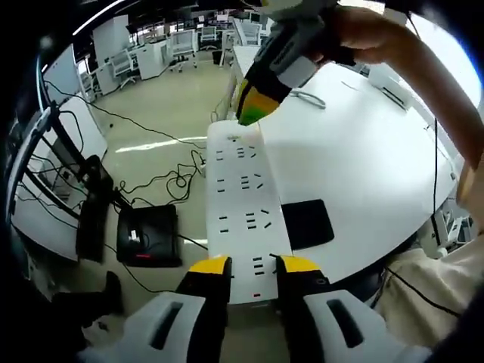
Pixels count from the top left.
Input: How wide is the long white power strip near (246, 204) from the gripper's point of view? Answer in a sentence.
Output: The physical width of the long white power strip near (246, 204) comes out to 2.8 inches.
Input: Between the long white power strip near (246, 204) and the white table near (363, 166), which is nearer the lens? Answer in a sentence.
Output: In the depth comparison of the white table near (363, 166) and the long white power strip near (246, 204), the closer one is the long white power strip.
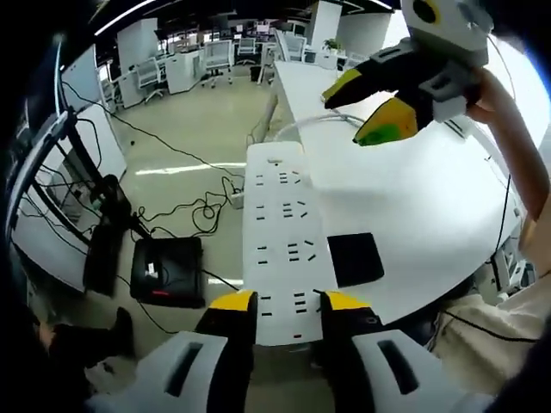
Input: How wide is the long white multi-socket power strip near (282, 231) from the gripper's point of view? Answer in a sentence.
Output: The physical width of the long white multi-socket power strip near (282, 231) comes out to 2.8 inches.
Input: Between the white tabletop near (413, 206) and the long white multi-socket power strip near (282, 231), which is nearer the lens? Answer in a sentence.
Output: In the depth comparison of the long white multi-socket power strip near (282, 231) and the white tabletop near (413, 206), the closer one is the long white multi-socket power strip.
